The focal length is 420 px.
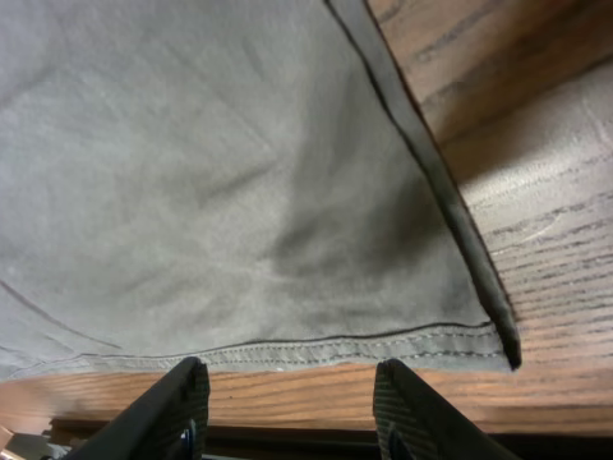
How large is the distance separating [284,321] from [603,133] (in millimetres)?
113

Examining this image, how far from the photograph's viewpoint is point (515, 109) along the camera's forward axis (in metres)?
0.081

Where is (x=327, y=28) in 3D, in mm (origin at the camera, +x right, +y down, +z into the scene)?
(4, -39, 80)

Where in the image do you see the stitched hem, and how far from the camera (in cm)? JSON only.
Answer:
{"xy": [331, 348], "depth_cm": 15.9}

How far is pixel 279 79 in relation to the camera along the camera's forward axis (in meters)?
0.090

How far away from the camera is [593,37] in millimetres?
69

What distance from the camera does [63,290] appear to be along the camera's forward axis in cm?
20.4

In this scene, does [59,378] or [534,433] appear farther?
[59,378]

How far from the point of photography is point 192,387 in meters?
0.084

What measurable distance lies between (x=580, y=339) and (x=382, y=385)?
65 millimetres

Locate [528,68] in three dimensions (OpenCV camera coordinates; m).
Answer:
(0.040, -0.029, 0.075)

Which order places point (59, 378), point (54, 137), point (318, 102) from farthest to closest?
point (59, 378) → point (54, 137) → point (318, 102)

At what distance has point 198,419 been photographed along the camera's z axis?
89mm

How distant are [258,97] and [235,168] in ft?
0.074

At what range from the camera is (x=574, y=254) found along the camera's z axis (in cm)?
9.9

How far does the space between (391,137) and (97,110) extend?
3.17 inches

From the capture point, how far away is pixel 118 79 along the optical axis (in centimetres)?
10.3

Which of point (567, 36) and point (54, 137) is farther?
point (54, 137)
